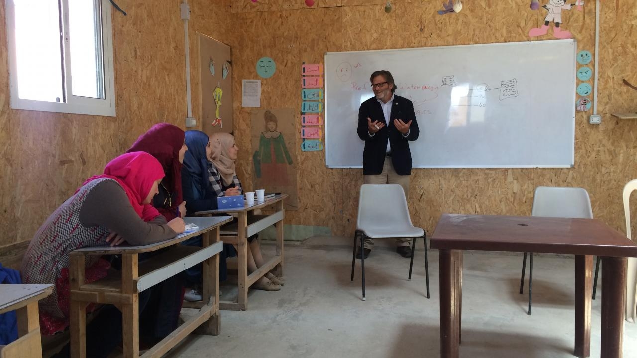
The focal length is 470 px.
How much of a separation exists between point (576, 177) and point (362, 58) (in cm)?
234

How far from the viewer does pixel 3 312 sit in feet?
4.07

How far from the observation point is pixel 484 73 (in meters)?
4.48

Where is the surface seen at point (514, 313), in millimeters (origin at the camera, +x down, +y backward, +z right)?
(834, -2889, 1216)

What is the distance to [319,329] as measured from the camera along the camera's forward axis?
2.69m

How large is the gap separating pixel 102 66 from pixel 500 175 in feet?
11.7

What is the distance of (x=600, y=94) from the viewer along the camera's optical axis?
14.0 ft

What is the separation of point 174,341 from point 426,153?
10.4ft

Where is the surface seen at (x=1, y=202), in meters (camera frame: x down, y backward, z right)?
(0.11, -2.28, -1.55)

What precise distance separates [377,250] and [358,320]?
5.85 feet

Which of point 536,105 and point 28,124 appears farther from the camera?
point 536,105

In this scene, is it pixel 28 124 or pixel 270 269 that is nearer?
pixel 28 124

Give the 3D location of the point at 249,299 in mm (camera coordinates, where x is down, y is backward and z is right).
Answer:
(825, -3188, -475)

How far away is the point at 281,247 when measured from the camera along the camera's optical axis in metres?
3.71

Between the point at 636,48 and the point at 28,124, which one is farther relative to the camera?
the point at 636,48

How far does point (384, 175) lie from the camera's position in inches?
177

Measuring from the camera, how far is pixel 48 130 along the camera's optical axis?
2568 mm

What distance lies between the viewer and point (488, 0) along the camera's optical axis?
14.5 ft

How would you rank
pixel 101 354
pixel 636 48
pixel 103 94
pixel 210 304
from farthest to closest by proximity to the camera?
pixel 636 48 → pixel 103 94 → pixel 210 304 → pixel 101 354

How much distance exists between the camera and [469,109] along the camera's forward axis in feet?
14.9

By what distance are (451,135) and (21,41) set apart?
3.58 m

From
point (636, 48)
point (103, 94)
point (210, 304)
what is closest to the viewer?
point (210, 304)

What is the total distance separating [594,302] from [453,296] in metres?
1.64
